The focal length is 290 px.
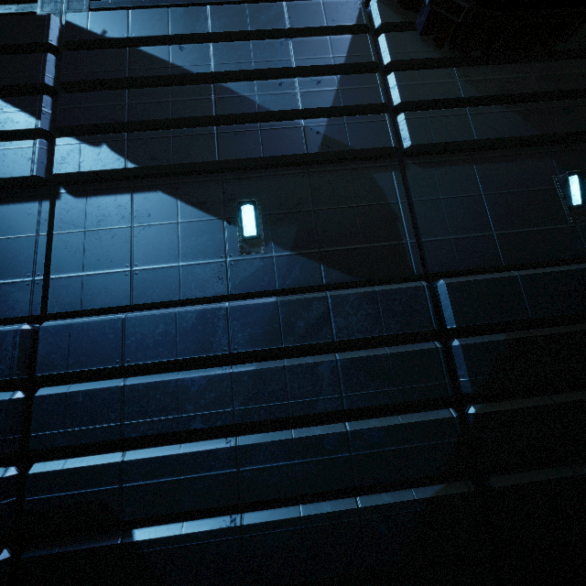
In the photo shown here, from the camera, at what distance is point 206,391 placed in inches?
159

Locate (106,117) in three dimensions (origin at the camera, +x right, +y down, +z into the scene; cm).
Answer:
(-321, -302, 505)

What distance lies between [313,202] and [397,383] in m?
3.16

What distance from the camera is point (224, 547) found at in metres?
3.63

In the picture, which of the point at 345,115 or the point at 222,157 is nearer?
the point at 222,157

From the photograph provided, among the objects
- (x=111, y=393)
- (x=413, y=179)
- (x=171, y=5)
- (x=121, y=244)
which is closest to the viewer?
(x=111, y=393)

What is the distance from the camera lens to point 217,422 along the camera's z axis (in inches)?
156

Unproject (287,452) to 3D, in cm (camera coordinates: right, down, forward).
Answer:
(-7, 213, 390)

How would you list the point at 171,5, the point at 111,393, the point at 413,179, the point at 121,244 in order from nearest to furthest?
the point at 111,393, the point at 121,244, the point at 413,179, the point at 171,5

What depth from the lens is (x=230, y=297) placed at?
15.7ft

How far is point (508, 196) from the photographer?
5156mm

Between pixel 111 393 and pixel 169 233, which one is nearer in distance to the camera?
pixel 111 393

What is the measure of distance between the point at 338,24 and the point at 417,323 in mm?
5929

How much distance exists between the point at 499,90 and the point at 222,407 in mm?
7311

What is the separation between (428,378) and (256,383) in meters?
2.43

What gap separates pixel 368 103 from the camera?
5.28 metres

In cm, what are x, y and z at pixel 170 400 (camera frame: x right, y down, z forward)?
(-167, 147, 401)

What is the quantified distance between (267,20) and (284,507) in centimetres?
830

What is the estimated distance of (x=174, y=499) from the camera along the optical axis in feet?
12.3

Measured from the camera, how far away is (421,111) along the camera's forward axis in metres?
5.27

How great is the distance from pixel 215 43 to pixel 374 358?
6.35 metres

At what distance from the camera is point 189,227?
4844 millimetres
